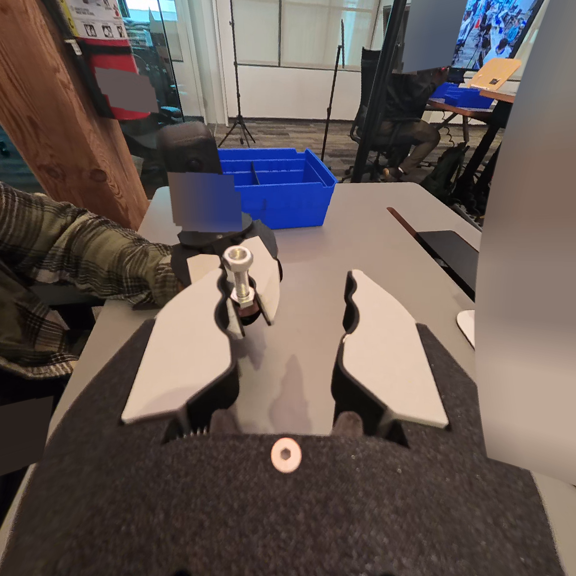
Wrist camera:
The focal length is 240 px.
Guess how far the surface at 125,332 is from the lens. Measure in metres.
Close to 0.327 metres.

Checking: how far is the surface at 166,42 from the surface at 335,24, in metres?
Looks like 2.553 metres.

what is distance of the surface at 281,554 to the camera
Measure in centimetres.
Its depth is about 3.8 centimetres.

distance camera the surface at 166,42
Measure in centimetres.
I'd say 305.2 centimetres.

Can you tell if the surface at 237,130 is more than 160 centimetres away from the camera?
Yes.

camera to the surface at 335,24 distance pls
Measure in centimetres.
Looks like 373.2 centimetres.

